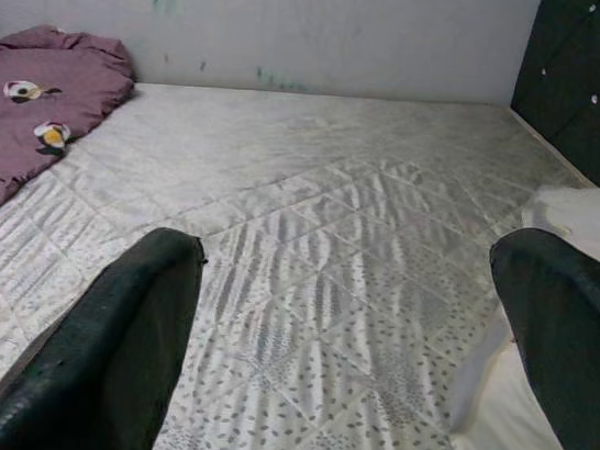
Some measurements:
Input: Now find how far the surface at (485, 363) is from the surface at (68, 33).
Output: 1472 mm
Input: Now find how far the surface at (335, 207) is from the surface at (80, 142).
Output: 626 mm
Input: Now find how far the surface at (102, 200) is from the surface at (39, 88).
Output: 588 mm
Input: What's the camera's distance to the surface at (68, 33)?
Output: 1375 mm
